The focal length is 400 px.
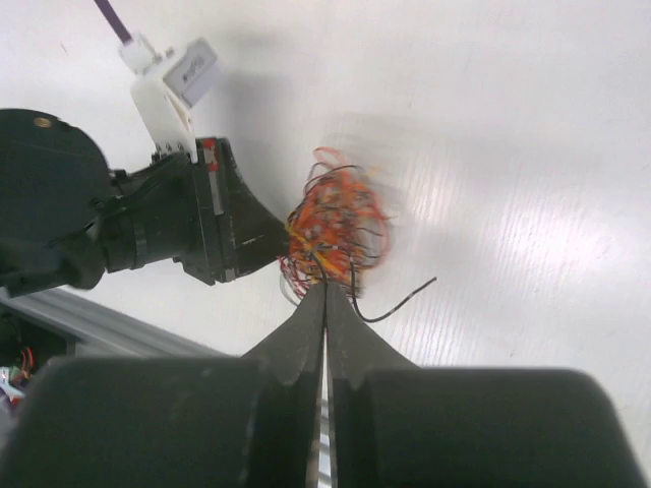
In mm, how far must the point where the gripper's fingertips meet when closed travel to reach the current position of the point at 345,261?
185

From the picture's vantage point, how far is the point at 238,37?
366 millimetres

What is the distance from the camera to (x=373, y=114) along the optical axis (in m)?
0.333

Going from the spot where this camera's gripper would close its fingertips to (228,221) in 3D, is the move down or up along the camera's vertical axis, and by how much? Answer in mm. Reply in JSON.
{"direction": "up", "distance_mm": 31}

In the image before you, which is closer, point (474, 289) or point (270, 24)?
point (474, 289)

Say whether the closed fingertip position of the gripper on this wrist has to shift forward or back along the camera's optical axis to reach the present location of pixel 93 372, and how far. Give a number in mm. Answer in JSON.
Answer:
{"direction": "back", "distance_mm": 114}

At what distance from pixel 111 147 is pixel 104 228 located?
0.783 feet

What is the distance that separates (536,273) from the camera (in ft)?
1.003

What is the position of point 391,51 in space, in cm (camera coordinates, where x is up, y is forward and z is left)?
(15.2, 32.5, -4.8)

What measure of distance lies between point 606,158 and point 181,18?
1.254 feet

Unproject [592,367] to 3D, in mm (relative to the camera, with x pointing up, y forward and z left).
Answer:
(-96, 301, -196)

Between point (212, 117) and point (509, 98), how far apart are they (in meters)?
0.258

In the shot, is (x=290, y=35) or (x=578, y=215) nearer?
(x=578, y=215)

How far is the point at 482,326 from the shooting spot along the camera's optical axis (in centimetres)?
32.3

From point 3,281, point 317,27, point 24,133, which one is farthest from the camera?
point 317,27

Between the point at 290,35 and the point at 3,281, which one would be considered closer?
the point at 3,281

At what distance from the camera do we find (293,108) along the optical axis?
354 mm

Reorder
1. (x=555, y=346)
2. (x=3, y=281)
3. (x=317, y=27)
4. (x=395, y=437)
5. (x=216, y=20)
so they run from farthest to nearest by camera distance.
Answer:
1. (x=216, y=20)
2. (x=317, y=27)
3. (x=555, y=346)
4. (x=3, y=281)
5. (x=395, y=437)

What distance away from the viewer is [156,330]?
42.9 cm

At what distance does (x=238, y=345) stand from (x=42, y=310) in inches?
10.63

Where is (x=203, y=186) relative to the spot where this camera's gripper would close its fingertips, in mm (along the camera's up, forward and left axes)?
(52, 106, 80)

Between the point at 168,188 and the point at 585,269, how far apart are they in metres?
0.296

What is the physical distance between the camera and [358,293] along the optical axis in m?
0.350

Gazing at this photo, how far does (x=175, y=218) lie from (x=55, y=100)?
309 millimetres

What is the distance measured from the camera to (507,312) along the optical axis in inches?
12.43

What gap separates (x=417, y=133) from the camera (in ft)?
1.062

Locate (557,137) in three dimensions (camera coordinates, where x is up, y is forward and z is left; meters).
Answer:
(0.074, 0.294, -0.164)
